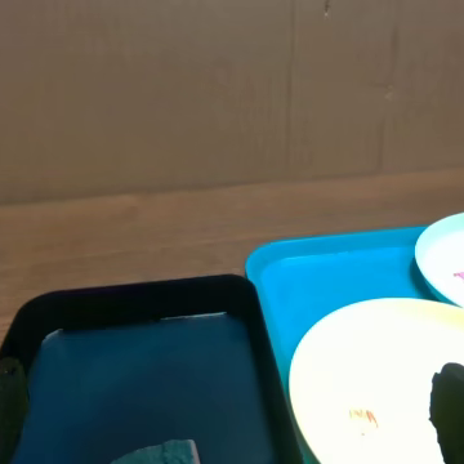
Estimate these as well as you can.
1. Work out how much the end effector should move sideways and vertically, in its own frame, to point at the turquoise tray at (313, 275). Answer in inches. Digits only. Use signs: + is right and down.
[3.2, 5.8]
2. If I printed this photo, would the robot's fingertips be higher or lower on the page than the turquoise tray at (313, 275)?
lower
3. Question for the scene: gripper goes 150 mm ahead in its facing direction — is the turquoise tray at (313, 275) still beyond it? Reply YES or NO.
YES
